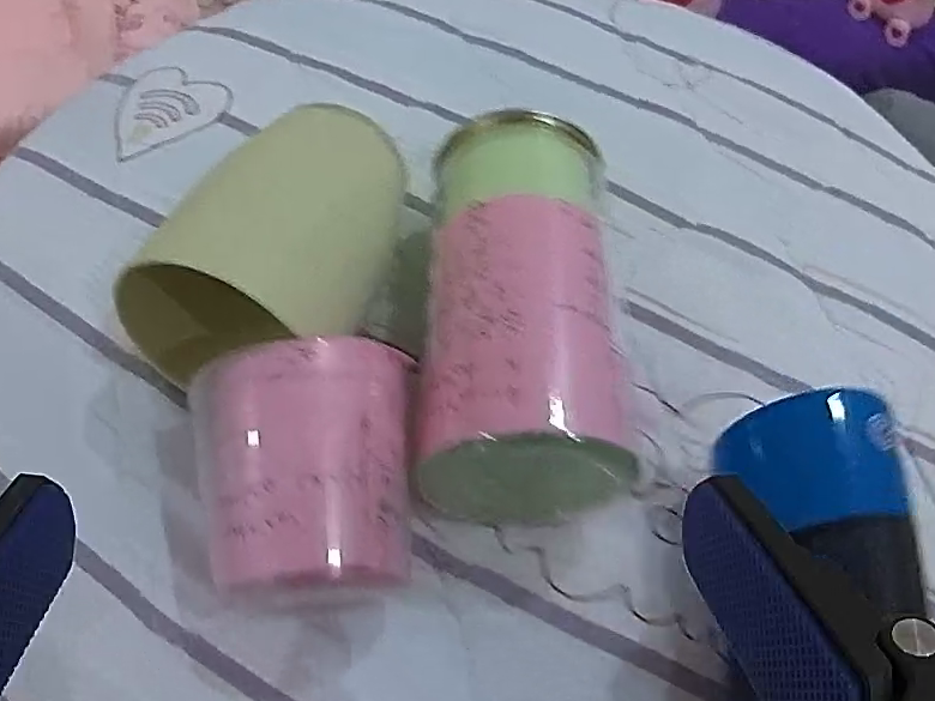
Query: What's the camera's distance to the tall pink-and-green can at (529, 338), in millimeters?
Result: Its depth is about 204 millimeters.
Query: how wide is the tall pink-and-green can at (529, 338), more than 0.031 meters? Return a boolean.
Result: true
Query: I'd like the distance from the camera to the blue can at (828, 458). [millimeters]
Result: It's about 178 millimeters away.
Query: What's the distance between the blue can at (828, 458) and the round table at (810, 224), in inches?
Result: Straight line: 7.0 inches.
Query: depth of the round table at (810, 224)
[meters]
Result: The depth is 0.315 meters.
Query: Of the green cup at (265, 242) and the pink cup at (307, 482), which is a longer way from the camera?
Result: The green cup is more distant.
